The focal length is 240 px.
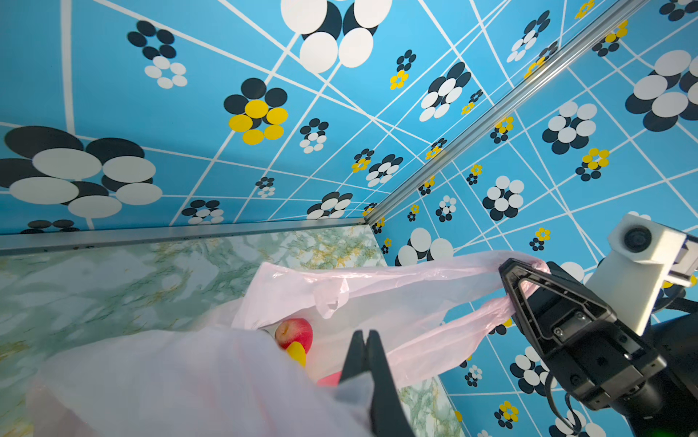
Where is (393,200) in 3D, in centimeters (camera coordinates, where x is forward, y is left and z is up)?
(88.3, -10.4, 0.9)

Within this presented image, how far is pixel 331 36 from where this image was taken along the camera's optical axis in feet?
1.068

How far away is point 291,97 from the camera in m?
0.376

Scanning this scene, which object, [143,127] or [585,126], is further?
[585,126]

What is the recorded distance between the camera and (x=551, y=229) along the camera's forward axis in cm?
62.6

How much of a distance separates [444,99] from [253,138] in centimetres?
41.4

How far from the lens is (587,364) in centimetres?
19.4

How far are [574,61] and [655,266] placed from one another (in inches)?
24.13

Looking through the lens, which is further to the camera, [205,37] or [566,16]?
[566,16]

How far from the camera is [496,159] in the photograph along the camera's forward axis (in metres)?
0.705

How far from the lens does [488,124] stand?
699mm

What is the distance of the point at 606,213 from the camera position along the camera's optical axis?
0.562m

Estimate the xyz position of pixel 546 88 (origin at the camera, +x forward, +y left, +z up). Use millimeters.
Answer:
(631, -467, 273)

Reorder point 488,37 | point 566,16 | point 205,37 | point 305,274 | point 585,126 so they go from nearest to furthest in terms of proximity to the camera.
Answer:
point 305,274 < point 205,37 < point 488,37 < point 566,16 < point 585,126

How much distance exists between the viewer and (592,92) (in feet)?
1.900

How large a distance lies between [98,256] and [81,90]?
0.247 meters

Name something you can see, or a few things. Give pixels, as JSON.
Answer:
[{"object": "yellow mango", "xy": [297, 354]}, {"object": "red apple", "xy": [293, 332]}]

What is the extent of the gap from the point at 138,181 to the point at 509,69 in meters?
0.756
